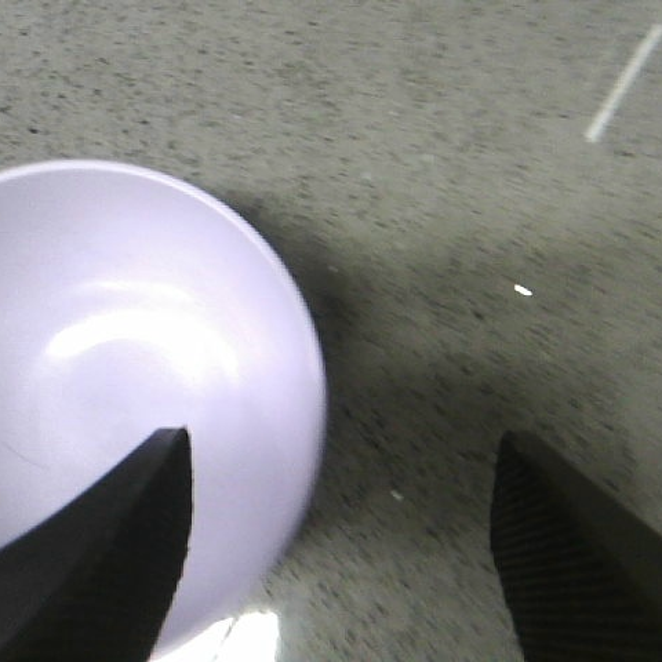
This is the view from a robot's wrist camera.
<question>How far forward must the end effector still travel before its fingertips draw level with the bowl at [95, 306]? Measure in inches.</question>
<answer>approx. 4in</answer>
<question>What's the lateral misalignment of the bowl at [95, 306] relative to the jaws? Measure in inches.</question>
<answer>left by 3in</answer>
